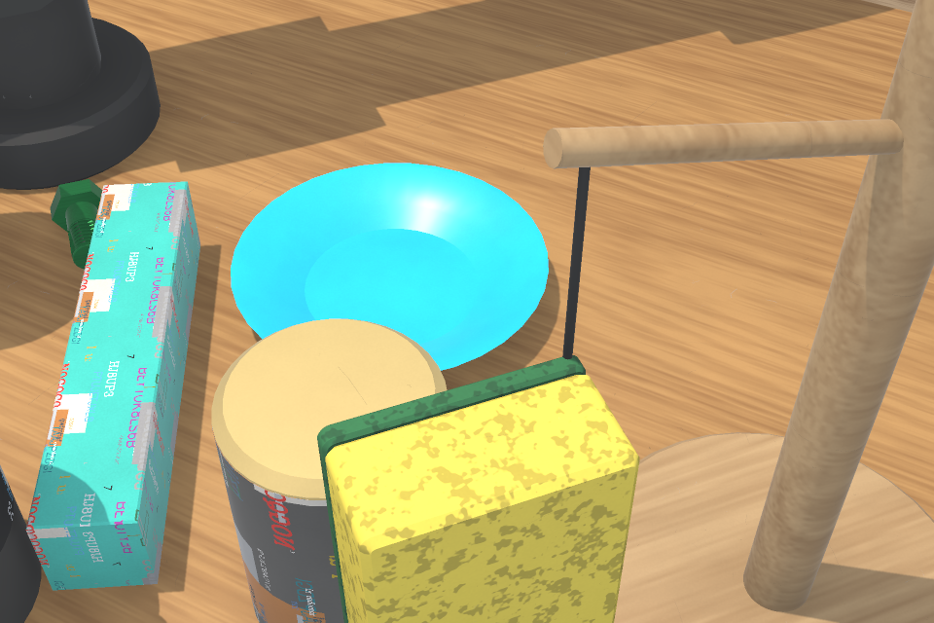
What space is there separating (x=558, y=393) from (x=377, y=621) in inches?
2.72

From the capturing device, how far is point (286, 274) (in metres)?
0.557

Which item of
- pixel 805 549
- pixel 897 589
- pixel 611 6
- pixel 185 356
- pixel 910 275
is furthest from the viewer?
pixel 611 6

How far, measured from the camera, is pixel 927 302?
558 mm

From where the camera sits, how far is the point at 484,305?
1.790ft

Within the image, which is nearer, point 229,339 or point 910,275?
point 910,275

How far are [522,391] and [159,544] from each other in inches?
8.71

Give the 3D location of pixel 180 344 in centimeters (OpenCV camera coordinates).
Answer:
(-12.5, 1.4, 51.8)

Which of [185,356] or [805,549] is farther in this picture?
[185,356]

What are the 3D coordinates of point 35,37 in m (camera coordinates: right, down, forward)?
(-0.211, -0.134, 0.582)

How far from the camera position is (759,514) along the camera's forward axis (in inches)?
17.92

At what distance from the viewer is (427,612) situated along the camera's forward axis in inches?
11.26

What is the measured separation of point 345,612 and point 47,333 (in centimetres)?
27.3

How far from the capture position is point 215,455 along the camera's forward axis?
19.39 inches

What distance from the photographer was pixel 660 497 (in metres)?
0.460

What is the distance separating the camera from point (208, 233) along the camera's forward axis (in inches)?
23.28

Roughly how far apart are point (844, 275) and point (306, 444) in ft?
0.530
